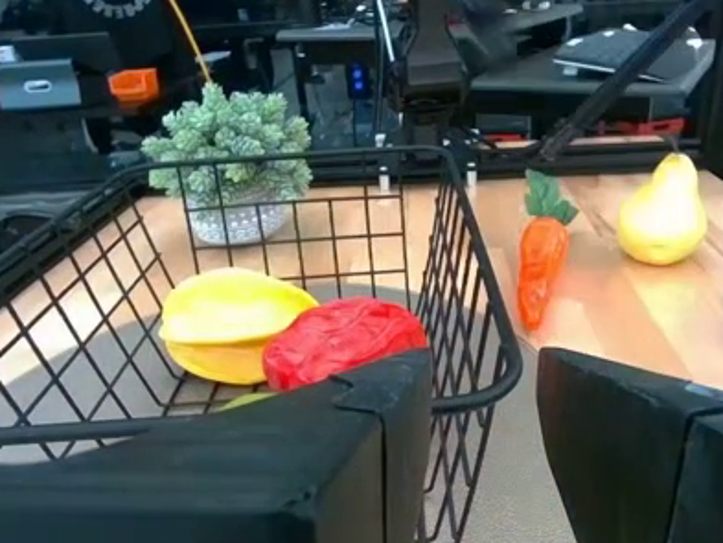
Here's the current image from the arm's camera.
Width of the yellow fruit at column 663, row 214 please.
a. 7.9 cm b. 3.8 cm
a
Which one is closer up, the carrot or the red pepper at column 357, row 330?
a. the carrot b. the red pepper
b
